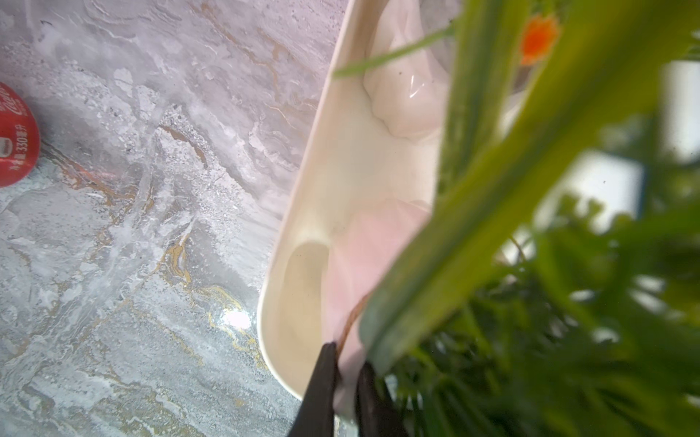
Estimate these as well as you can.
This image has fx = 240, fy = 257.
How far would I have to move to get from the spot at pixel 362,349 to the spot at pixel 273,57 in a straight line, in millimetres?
179

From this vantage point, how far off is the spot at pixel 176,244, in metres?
0.182

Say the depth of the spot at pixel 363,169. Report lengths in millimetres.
186

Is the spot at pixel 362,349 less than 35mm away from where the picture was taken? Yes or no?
no

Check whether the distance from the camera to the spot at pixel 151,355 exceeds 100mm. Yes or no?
yes

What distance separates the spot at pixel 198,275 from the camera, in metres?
0.188

